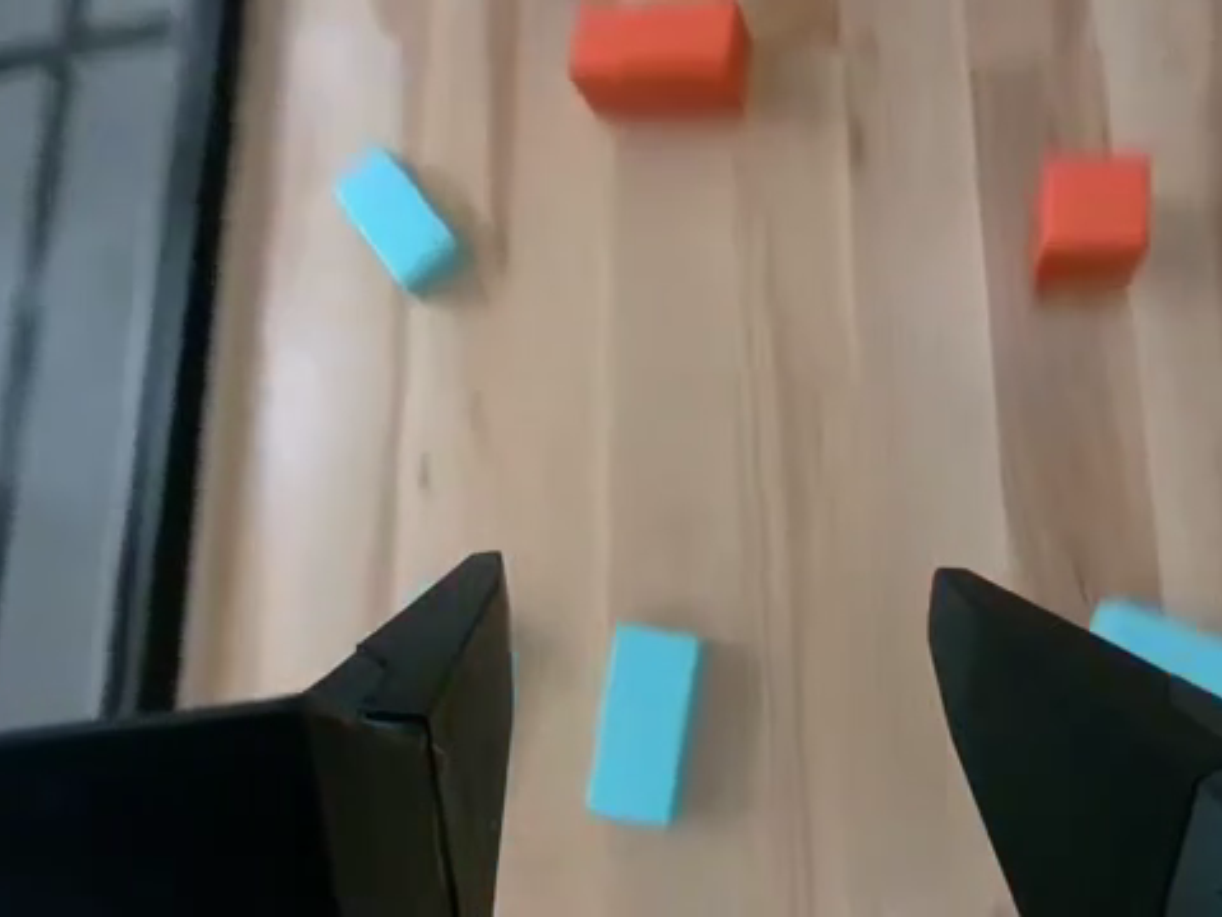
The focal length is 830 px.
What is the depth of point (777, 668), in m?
0.273
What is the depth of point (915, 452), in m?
0.275
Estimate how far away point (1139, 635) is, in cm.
22.9
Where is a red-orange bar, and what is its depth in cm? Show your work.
Position in the image: (660, 54)
Opposite edges: (571, 58), (747, 58)
Apparent size = 747 − 571 = 176 px
Physical size ≈ 6.4 cm
Depth = focal length × physical size ÷ apparent size = 830 × 6.4 ÷ 176 = 30.2 cm
